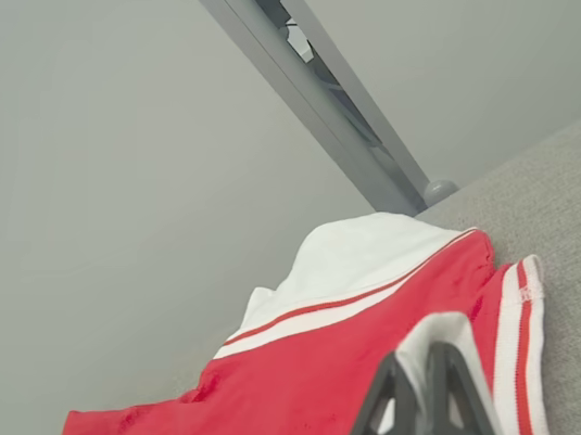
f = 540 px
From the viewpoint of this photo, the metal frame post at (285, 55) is 536 mm away.
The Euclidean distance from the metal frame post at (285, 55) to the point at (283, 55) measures 1 mm.
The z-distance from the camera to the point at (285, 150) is 575 mm.
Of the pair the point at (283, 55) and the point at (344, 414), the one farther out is the point at (283, 55).
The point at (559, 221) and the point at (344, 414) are 111 mm apart.
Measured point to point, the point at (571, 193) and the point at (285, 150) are 392 mm apart.
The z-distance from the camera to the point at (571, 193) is 205 mm.
